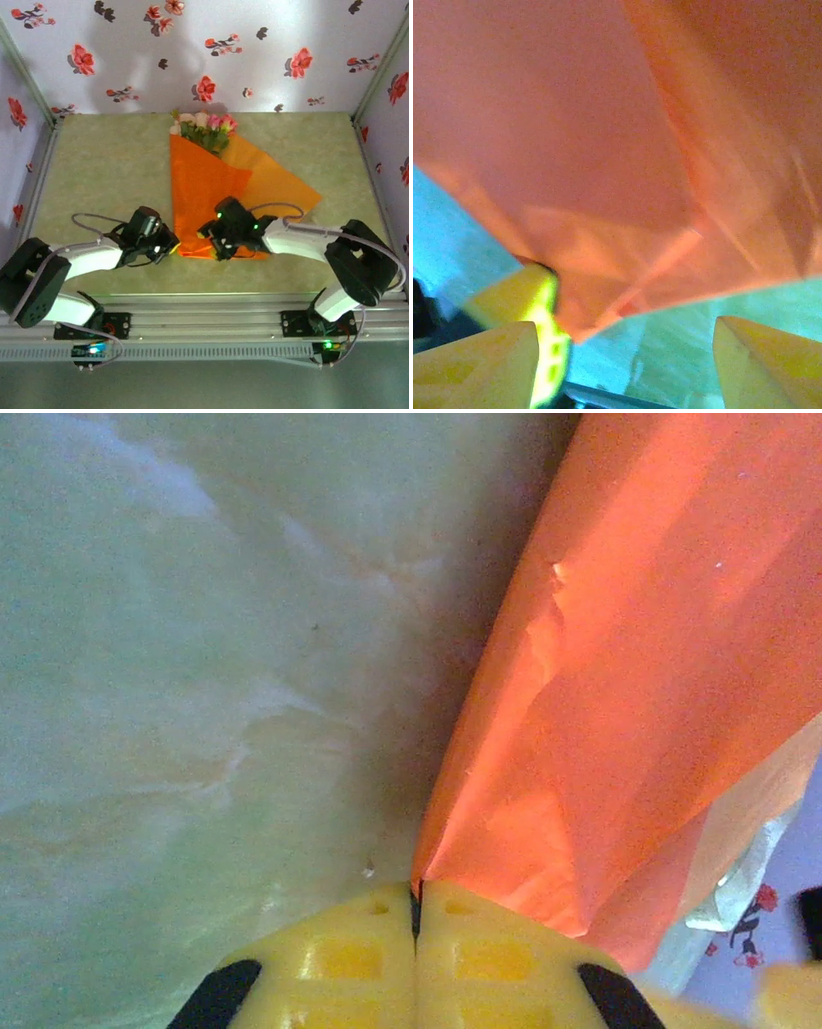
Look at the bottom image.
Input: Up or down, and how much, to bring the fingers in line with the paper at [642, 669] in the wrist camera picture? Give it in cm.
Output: 2.0 cm up
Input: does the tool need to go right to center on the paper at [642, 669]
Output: Yep
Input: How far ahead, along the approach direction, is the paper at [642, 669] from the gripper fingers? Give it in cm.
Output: 5.4 cm
